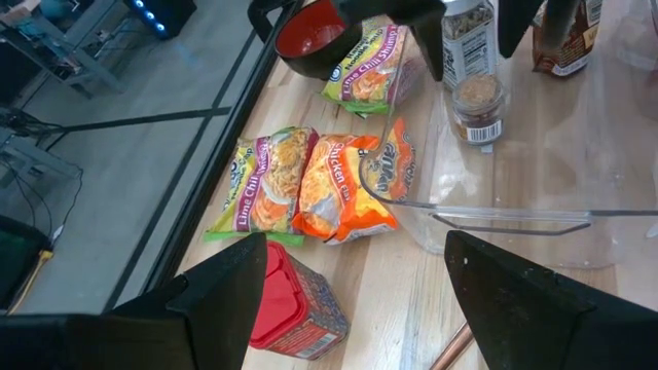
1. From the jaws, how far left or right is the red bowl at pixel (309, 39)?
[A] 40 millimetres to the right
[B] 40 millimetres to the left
B
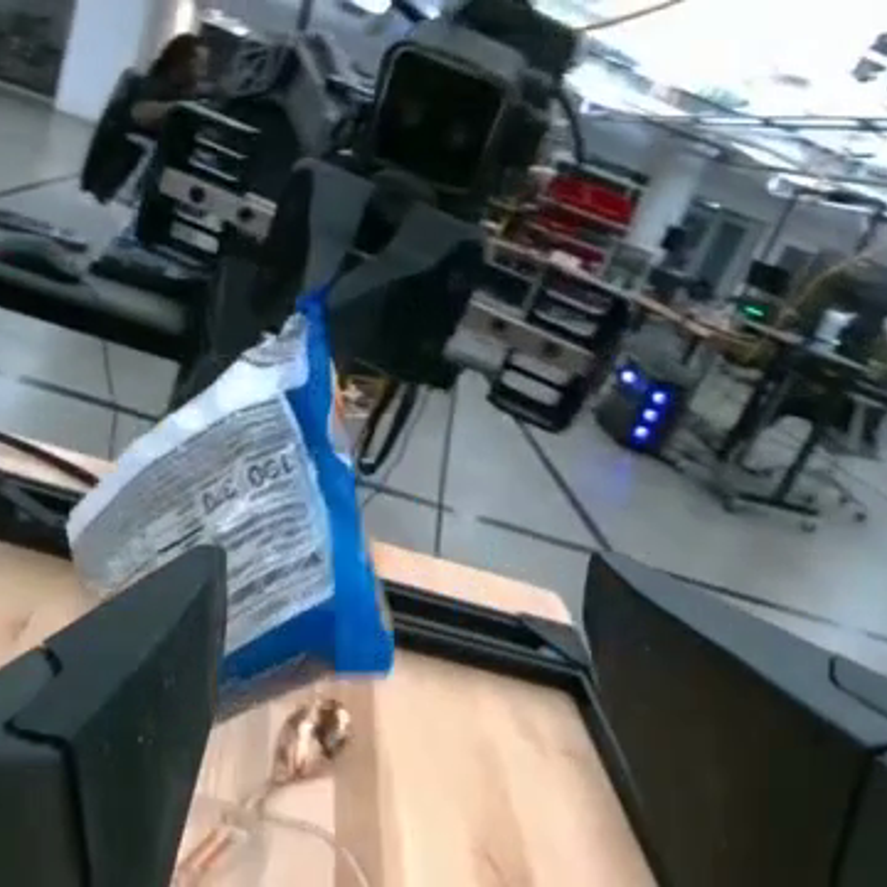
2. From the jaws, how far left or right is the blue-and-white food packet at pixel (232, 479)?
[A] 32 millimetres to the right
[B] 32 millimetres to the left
B
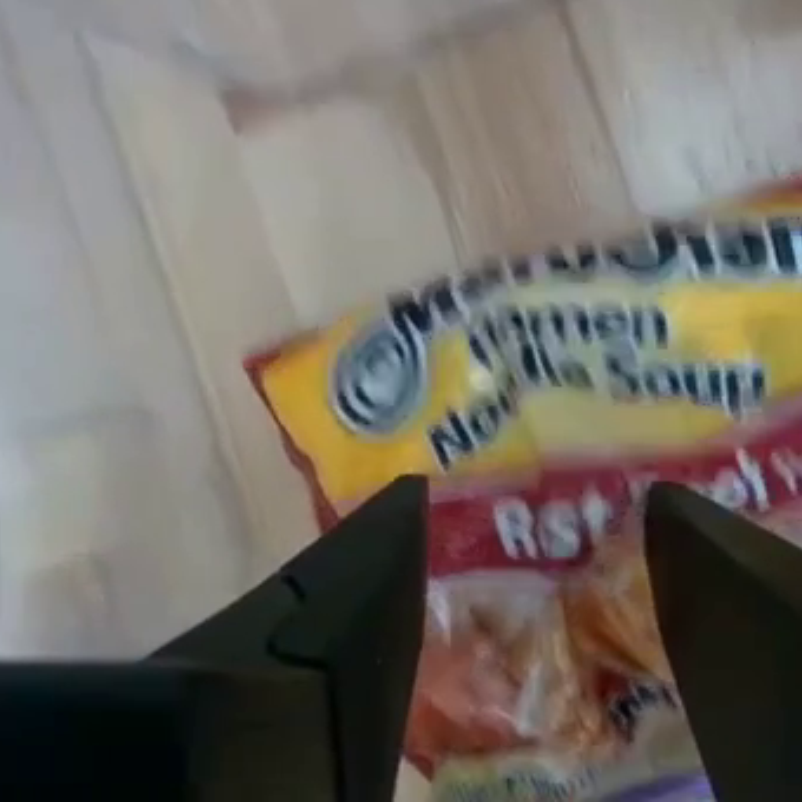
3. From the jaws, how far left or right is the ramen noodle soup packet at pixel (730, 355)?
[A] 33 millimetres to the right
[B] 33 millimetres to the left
A
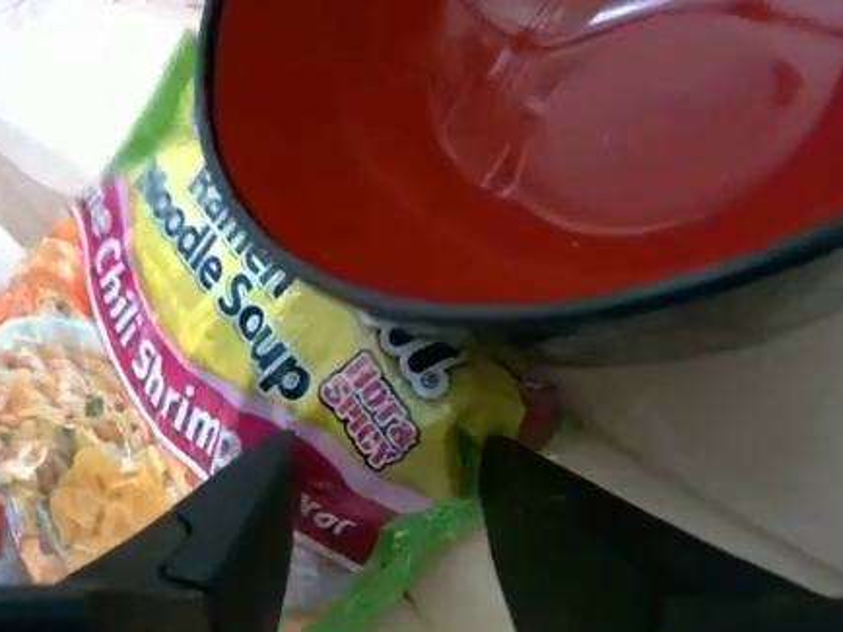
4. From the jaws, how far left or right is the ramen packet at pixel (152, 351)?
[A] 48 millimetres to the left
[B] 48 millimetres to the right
A
